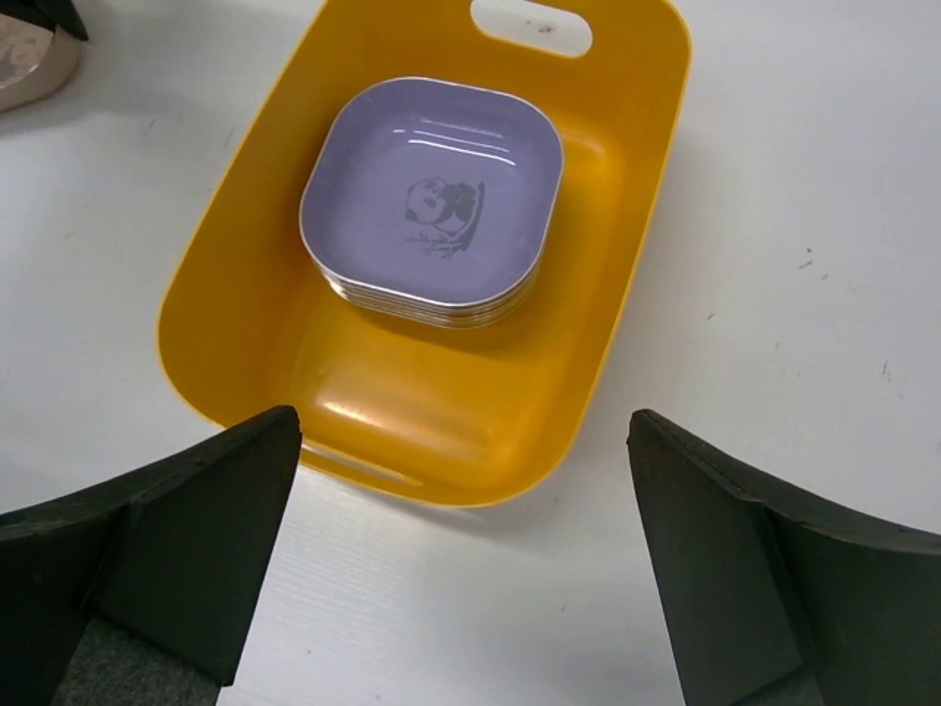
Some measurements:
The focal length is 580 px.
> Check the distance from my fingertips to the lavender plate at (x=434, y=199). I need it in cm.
My estimate: 25.0 cm.
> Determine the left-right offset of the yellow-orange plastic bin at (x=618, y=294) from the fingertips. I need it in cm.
About 7.0 cm to the right, I think.
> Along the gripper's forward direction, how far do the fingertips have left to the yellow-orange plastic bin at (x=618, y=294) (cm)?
11.9 cm in the pointing direction.
